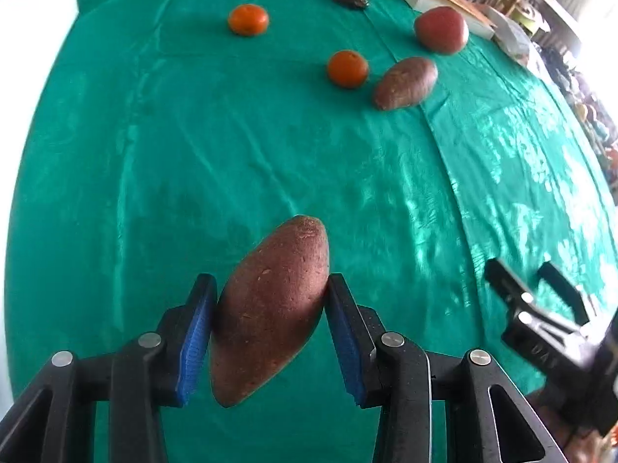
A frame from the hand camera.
Down or up in the picture: which way must the sweet potato go to end up at the green cloth near <173, 153>? -> up
To get the sweet potato over to the green cloth near <173, 153>, would it have to go right or left in the image? -> left
The green cloth near <173, 153> doesn't move, so does the sweet potato have to travel farther from the camera or closer to the camera to get to it? -> farther
